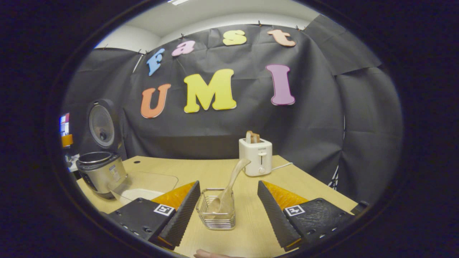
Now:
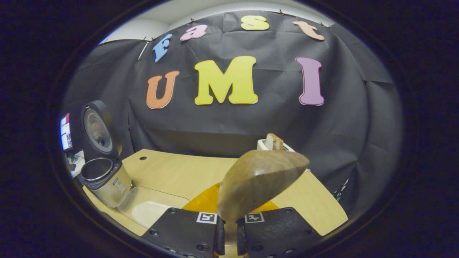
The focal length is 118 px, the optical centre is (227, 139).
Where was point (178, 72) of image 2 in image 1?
[169, 85]
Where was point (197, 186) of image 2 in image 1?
[186, 179]
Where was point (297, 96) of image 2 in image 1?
[269, 98]
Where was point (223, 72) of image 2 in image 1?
[207, 84]
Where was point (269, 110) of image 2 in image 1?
[246, 113]
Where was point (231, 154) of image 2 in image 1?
[217, 156]
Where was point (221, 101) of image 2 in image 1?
[206, 108]
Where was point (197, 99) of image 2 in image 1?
[186, 108]
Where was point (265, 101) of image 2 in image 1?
[242, 106]
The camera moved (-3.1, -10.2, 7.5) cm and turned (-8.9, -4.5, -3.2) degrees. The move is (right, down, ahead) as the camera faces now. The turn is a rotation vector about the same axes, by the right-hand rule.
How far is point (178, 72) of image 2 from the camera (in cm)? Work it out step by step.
Match in image 1: (169, 85)
Lens distortion: too large to triangulate
Depth by eye: about 65.4 cm
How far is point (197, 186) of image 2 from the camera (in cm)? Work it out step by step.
Match in image 1: (186, 179)
Lens distortion: too large to triangulate
Depth by eye: about 42.8 cm
